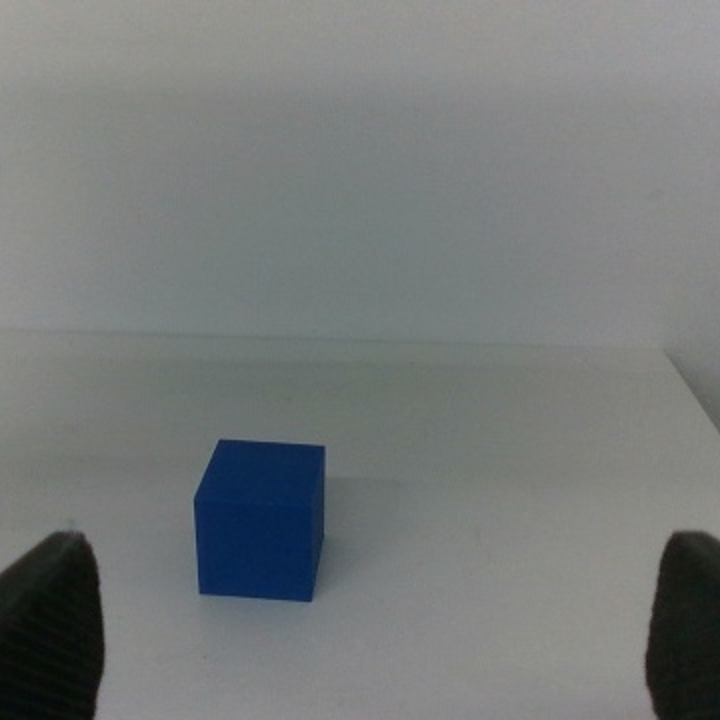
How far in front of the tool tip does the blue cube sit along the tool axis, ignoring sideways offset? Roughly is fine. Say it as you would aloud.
two hundred thirty millimetres
